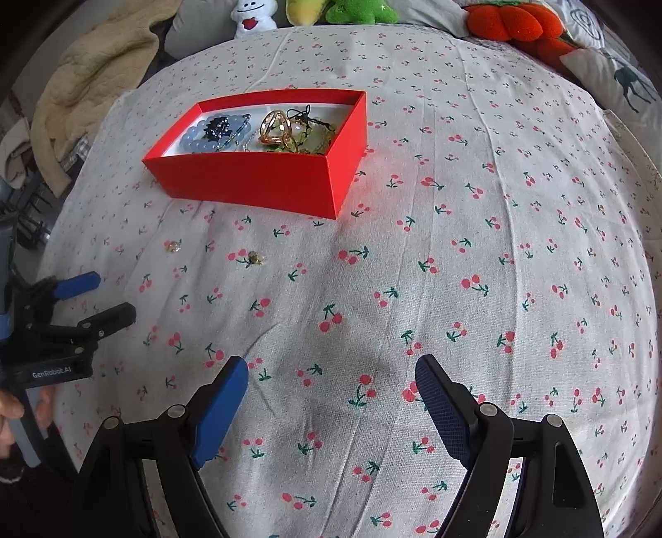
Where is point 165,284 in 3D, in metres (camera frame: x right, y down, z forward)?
(-0.130, -0.005, 0.169)

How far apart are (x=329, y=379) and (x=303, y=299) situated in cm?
5.0

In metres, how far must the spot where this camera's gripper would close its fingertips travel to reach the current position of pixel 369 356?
0.019

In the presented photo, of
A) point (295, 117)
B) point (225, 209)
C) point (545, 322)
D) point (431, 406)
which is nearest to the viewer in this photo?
point (431, 406)

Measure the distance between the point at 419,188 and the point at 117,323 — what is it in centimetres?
24.2

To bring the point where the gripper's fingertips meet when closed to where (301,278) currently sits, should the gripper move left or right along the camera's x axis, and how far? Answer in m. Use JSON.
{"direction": "left", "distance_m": 0.020}

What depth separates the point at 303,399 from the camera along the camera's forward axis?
125 mm

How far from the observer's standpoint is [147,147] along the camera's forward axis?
24.9cm

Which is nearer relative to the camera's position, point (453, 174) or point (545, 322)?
point (545, 322)

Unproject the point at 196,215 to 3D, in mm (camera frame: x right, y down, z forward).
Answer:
(-116, -66, 191)

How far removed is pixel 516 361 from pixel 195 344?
0.201 metres

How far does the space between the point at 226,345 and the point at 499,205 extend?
8.53 inches

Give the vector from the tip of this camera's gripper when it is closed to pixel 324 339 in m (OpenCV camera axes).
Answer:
(-0.006, -0.010, 0.011)

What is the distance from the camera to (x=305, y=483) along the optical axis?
0.106 m

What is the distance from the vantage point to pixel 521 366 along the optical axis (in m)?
0.118

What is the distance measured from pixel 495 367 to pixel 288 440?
12.2cm

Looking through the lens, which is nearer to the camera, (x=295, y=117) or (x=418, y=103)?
(x=295, y=117)

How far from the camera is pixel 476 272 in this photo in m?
0.142

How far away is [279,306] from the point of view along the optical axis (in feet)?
0.498

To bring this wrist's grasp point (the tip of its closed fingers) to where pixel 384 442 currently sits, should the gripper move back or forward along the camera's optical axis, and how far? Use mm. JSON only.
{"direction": "back", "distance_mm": 18}

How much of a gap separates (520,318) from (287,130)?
204 mm

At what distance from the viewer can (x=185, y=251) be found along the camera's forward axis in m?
0.179

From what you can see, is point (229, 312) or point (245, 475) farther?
point (229, 312)

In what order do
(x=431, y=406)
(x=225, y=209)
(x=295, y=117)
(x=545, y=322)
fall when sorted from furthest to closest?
(x=225, y=209) > (x=295, y=117) > (x=545, y=322) > (x=431, y=406)

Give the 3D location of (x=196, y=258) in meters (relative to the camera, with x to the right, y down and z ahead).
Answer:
(-0.104, -0.025, 0.175)

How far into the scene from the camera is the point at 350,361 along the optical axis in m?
0.132

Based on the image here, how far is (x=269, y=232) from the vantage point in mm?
171
